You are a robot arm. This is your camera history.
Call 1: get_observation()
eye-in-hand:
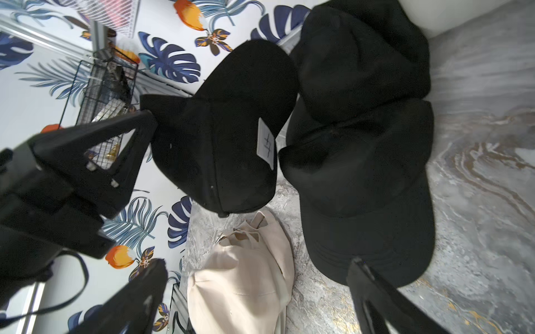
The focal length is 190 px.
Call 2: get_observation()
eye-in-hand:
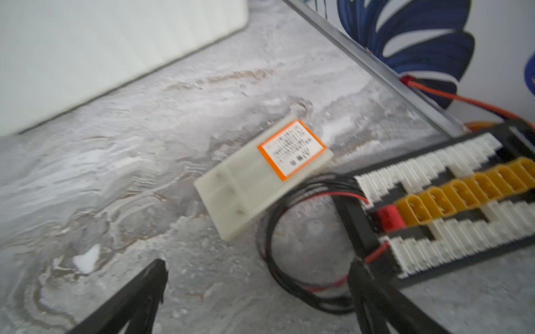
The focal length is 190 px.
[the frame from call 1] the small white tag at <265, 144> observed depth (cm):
22.9
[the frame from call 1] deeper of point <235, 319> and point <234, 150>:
point <235, 319>
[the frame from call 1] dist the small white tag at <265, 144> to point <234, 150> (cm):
4.4
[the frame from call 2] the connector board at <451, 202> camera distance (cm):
11.7
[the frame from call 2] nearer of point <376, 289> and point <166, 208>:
point <376, 289>
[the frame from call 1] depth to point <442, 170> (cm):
20.9
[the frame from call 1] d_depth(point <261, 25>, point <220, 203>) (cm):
27.5
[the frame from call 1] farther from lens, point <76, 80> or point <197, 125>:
point <76, 80>
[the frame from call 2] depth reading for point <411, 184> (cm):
13.4
